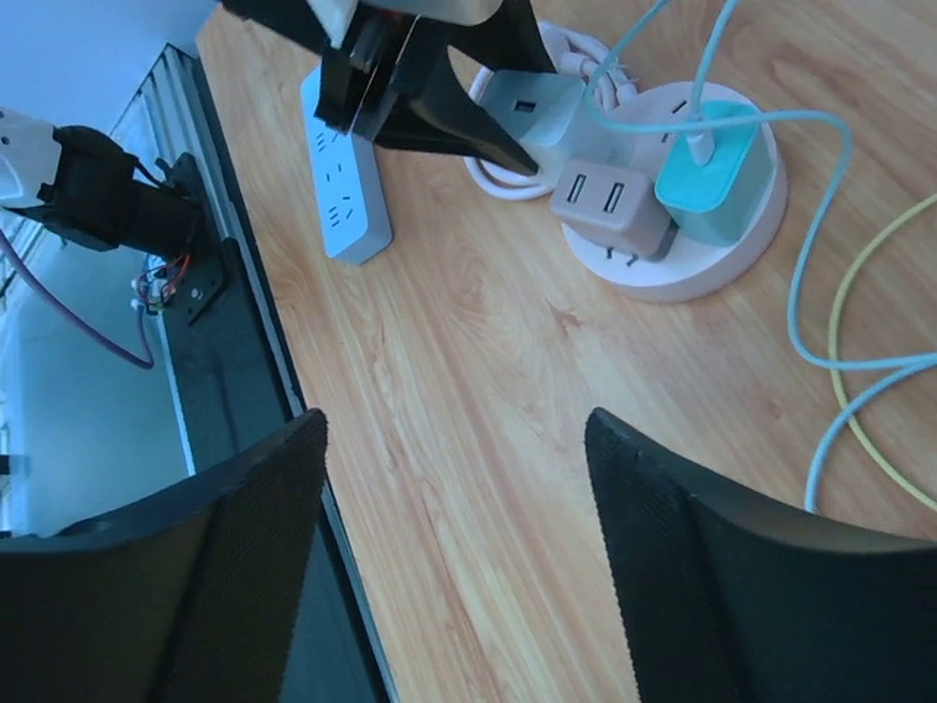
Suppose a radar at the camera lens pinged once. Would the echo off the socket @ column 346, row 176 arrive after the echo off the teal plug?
Yes

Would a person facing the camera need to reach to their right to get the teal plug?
No

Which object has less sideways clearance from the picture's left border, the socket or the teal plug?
The socket

